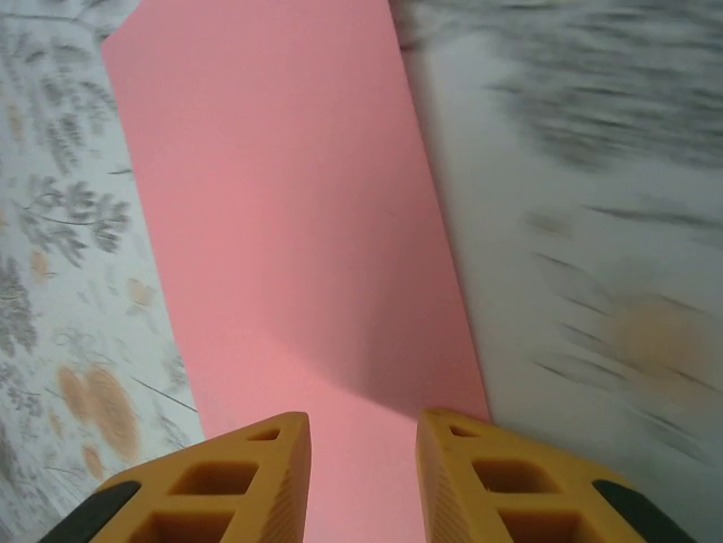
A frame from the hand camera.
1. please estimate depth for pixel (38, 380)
roughly 25.5 cm
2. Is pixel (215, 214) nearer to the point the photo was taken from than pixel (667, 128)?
nope
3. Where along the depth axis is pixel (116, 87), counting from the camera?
roughly 13.3 cm
